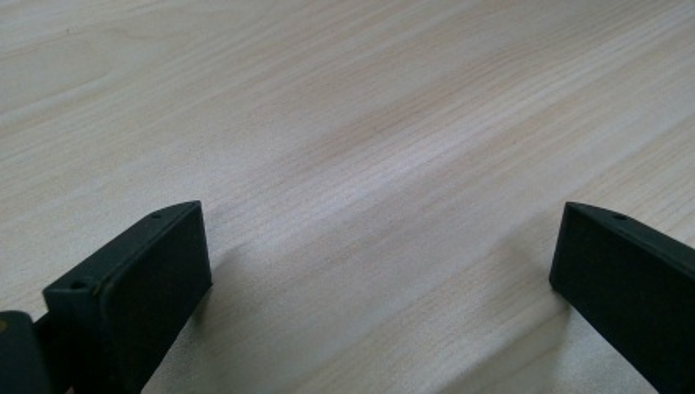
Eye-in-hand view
How far is the spot at (577,248) from me, looking through this camera? Round it. -> 0.08 m.
distance camera the spot at (197,87)
Round it. -> Close to 0.13 m.
camera to the spot at (584,92) distance pls
Round it. -> Maybe 0.13 m.
What is the depth value of the spot at (66,189)? Round it. -> Approximately 0.11 m.
the depth at the spot at (286,293)? Round it. -> That's 0.10 m.
What is the distance between the camera and the spot at (571,181)? Round it. -> 0.11 m or so.
